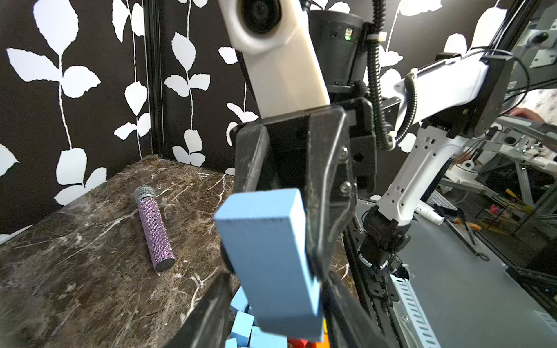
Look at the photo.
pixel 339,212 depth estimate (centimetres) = 11.4
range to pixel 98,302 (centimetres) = 32.0
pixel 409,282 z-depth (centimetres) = 48.8
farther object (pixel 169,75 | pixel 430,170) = pixel 169,75
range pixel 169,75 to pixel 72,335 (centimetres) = 68.6
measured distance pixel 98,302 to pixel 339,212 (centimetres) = 42.6
